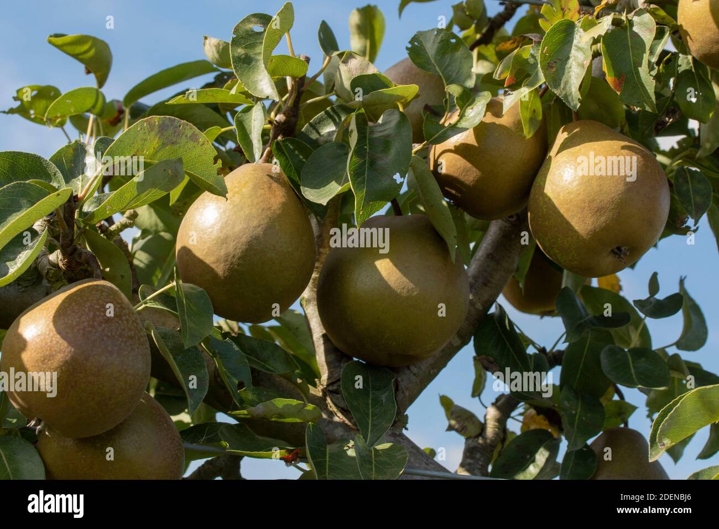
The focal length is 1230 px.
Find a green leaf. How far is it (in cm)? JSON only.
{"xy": [172, 148], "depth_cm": 60.5}
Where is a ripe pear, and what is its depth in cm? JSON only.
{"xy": [249, 245], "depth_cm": 63.6}
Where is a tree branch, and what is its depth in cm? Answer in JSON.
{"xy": [481, 301], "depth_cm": 80.4}
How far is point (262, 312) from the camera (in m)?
0.660
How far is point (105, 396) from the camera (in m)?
0.574
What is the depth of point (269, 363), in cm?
70.1
